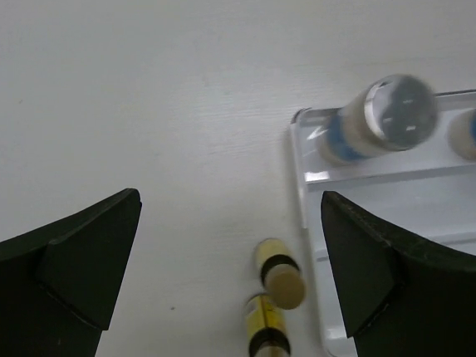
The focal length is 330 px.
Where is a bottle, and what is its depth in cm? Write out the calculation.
Pixel: (391, 118)
Edge pixels: (368, 88), (384, 154)
Apparent size = sqrt((384 - 368)^2 + (154 - 88)^2) = 68 px
True size ≈ 5.5 cm
Depth = focal length * true size / apparent size = 330 * 5.5 / 68 = 26.7 cm
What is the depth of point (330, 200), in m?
0.13
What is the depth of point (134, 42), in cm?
42.4
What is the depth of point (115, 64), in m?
0.42
